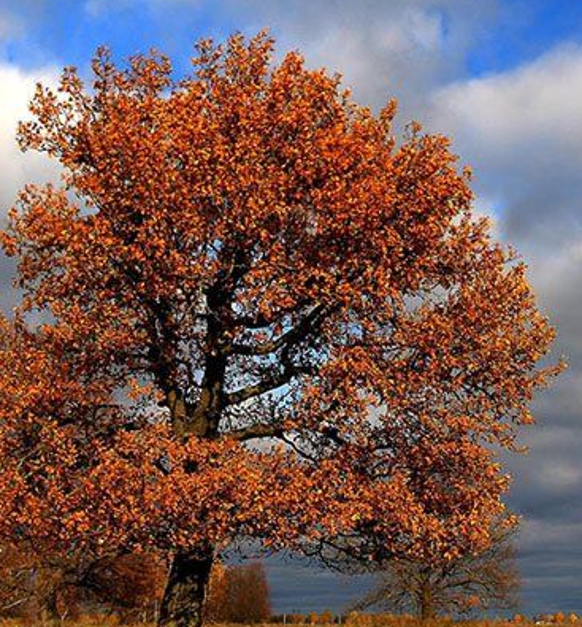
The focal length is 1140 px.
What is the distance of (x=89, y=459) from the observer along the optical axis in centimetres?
2935

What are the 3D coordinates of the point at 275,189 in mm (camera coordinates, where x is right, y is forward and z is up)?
(-400, 28623, 3117)

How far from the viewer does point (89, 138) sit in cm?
3041

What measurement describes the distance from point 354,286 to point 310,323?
2.54 m

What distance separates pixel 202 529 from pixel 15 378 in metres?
6.14

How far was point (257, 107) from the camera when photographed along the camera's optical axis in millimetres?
29193

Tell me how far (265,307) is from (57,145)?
7629mm

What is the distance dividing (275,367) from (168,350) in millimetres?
2955

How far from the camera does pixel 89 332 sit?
2976cm

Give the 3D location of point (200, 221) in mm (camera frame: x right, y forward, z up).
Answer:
(-2264, 28573, 2310)

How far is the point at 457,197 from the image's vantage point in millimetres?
30946

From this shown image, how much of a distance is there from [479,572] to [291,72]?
50.0m

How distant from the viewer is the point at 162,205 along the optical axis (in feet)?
93.4

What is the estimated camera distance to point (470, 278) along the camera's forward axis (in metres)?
31.0

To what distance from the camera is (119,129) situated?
29.1 meters

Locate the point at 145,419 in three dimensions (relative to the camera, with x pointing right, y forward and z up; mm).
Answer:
(-3879, 30995, -2787)

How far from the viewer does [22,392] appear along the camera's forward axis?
28419mm

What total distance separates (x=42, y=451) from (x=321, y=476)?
273 inches
